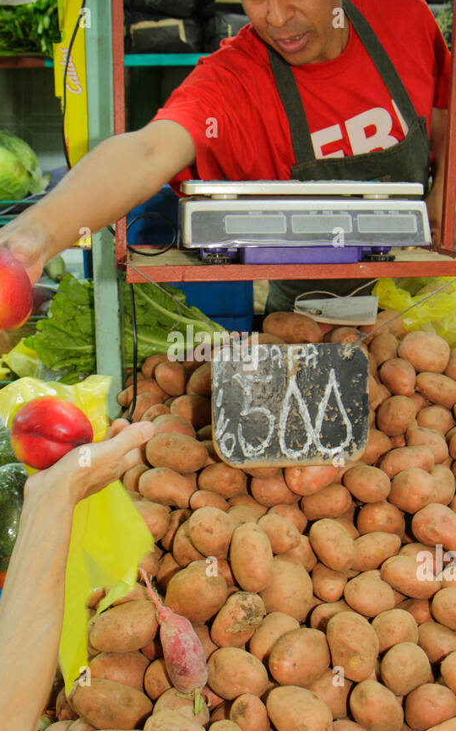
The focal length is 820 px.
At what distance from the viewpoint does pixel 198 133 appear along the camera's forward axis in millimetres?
2037

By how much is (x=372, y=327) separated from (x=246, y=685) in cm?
100

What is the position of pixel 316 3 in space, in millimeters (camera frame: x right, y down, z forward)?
(214, -877, 2009)

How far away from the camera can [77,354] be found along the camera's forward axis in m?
2.55

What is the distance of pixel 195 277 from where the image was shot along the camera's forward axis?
1758 mm

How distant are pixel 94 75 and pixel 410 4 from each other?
94 centimetres

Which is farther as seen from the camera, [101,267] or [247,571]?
[101,267]

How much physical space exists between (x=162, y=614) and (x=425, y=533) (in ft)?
1.98

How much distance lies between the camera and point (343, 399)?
1.78 meters

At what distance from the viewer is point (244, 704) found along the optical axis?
1.51 m

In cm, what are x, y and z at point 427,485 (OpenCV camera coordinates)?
(44, 27, 181)

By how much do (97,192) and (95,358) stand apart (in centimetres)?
100

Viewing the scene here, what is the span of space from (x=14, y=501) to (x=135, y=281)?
26.3 inches

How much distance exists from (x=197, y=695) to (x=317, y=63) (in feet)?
5.44

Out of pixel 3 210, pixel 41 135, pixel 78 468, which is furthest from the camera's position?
pixel 41 135

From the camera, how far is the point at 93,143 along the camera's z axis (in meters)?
2.25

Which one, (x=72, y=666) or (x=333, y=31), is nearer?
(x=72, y=666)

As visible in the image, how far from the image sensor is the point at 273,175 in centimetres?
238

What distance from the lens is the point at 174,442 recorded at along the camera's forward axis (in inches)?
73.1

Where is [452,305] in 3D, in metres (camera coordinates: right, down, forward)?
(0.64, -0.17, 2.36)

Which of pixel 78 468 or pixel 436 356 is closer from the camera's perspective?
pixel 78 468

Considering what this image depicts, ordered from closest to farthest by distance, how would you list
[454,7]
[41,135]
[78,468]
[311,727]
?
1. [78,468]
2. [311,727]
3. [454,7]
4. [41,135]

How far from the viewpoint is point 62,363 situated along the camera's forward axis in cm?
255
